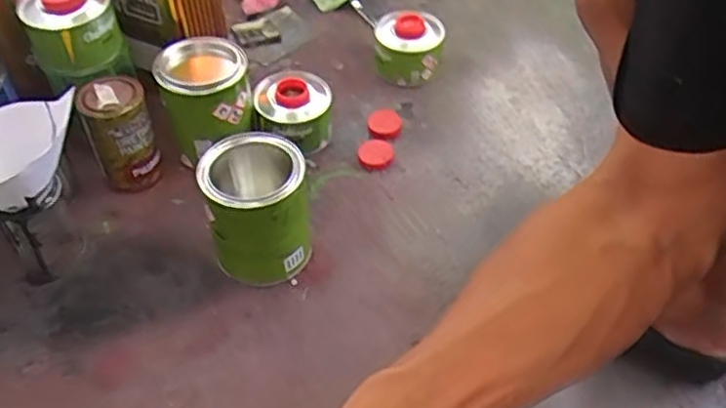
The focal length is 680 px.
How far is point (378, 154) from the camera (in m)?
0.890
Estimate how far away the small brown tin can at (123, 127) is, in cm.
83.3
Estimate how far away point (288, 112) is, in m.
0.881
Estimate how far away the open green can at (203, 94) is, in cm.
86.3
